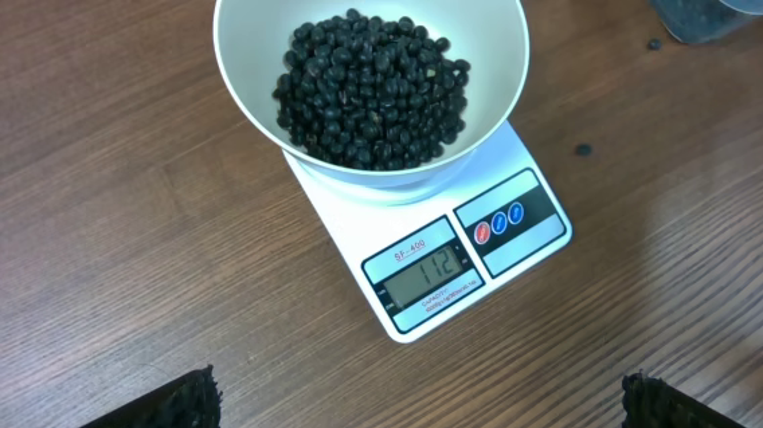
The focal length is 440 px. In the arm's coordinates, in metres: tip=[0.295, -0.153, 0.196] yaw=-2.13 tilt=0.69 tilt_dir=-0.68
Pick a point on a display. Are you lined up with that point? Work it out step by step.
Display: pixel (422, 277)
Spot straight below the gripper: (398, 360)
Error right in the image ≈ 0.014 m
Error up in the image ≈ 0.055 m
Image right, in the arm's axes = (cos(yaw), sin(yaw)) = (cos(-2.13), sin(-2.13)) = (-0.531, -0.848)
Image up, in the arm's axes = (-sin(yaw), cos(yaw)) = (0.848, -0.531)
Move = error right · image right + error up · image up = 0.014 · (-0.531, -0.848) + 0.055 · (0.848, -0.531) = (0.039, -0.041) m
Goal = tip + move = (0.295, -0.153) + (0.039, -0.041) = (0.334, -0.194) m
Distance to move = √(0.039² + (-0.041)²) = 0.057 m
Lined up (within 0.02 m)? 0.057 ≥ 0.02, so no
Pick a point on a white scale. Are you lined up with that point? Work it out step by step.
White scale: pixel (437, 240)
Spot straight below the gripper: (398, 360)
Error right in the image ≈ 0.023 m
Error up in the image ≈ 0.080 m
Image right, in the arm's axes = (cos(yaw), sin(yaw)) = (cos(-2.13), sin(-2.13)) = (-0.531, -0.848)
Image up, in the arm's axes = (-sin(yaw), cos(yaw)) = (0.848, -0.531)
Move = error right · image right + error up · image up = 0.023 · (-0.531, -0.848) + 0.080 · (0.848, -0.531) = (0.056, -0.062) m
Goal = tip + move = (0.295, -0.153) + (0.056, -0.062) = (0.351, -0.215) m
Distance to move = √(0.056² + (-0.062)²) = 0.084 m
Lined up (within 0.02 m)? 0.084 ≥ 0.02, so no
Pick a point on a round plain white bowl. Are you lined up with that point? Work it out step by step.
Round plain white bowl: pixel (485, 27)
Spot straight below the gripper: (398, 360)
Error right in the image ≈ 0.048 m
Error up in the image ≈ 0.207 m
Image right, in the arm's axes = (cos(yaw), sin(yaw)) = (cos(-2.13), sin(-2.13)) = (-0.531, -0.848)
Image up, in the arm's axes = (-sin(yaw), cos(yaw)) = (0.848, -0.531)
Move = error right · image right + error up · image up = 0.048 · (-0.531, -0.848) + 0.207 · (0.848, -0.531) = (0.150, -0.151) m
Goal = tip + move = (0.295, -0.153) + (0.150, -0.151) = (0.445, -0.304) m
Distance to move = √(0.150² + (-0.151)²) = 0.213 m
Lined up (within 0.02 m)? 0.213 ≥ 0.02, so no
